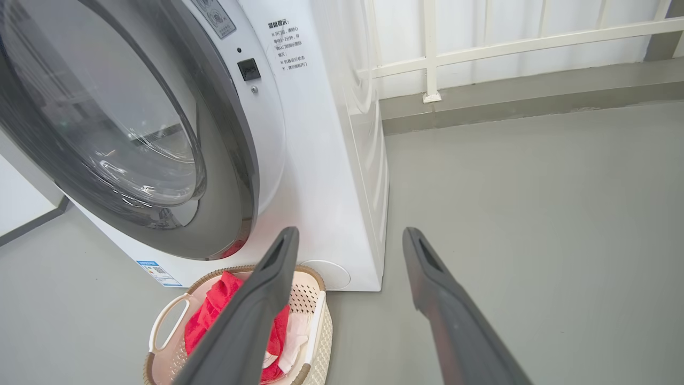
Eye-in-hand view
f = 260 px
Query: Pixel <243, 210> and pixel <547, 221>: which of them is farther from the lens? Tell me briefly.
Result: Checking pixel <243, 210> against pixel <547, 221>, the farther from the camera turns out to be pixel <547, 221>.
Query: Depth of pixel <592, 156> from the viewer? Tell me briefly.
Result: Looking through the camera, pixel <592, 156> is about 71.3 centimetres away.
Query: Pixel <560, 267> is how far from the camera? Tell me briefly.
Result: Pixel <560, 267> is at a depth of 50.4 centimetres.
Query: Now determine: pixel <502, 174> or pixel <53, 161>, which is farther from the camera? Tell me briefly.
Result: Checking pixel <502, 174> against pixel <53, 161>, the farther from the camera turns out to be pixel <502, 174>.
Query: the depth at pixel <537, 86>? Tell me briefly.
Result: Seen from the camera, pixel <537, 86> lies at a depth of 100.1 centimetres.
